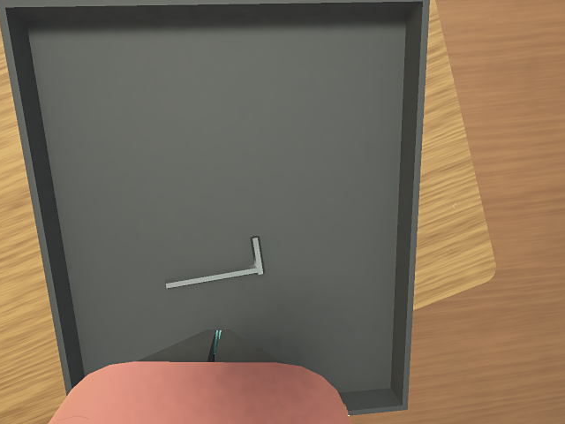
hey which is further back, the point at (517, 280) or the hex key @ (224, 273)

the point at (517, 280)

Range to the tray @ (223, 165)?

9.1 inches

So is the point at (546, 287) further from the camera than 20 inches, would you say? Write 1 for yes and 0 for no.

0

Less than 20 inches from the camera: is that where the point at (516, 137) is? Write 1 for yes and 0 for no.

1

